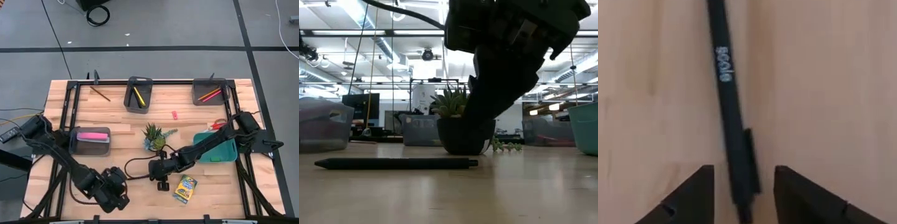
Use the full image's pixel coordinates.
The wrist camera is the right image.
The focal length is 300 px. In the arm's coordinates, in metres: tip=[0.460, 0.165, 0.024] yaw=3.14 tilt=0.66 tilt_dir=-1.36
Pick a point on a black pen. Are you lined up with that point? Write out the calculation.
Black pen: pixel (727, 82)
Spot straight below the gripper: (750, 182)
Gap right in the image ≈ -0.009 m
Gap up in the image ≈ 0.047 m
Image right, in the arm's axes = (cos(yaw), sin(yaw)) = (cos(3.14), sin(3.14)) = (-1.000, 0.002)
Image up, in the arm's axes = (-sin(yaw), cos(yaw)) = (-0.002, -1.000)
Move = gap right × image right + gap up × image up = -0.009 × (-1.000, 0.002) + 0.047 × (-0.002, -1.000) = (0.009, -0.047) m
Target = tip + move = (0.460, 0.165) + (0.009, -0.047) = (0.469, 0.118) m
Length of the move = √(0.009² + (-0.047)²) = 0.048 m
Lined up (within 0.02 m)? 0.048 ≥ 0.02, so no
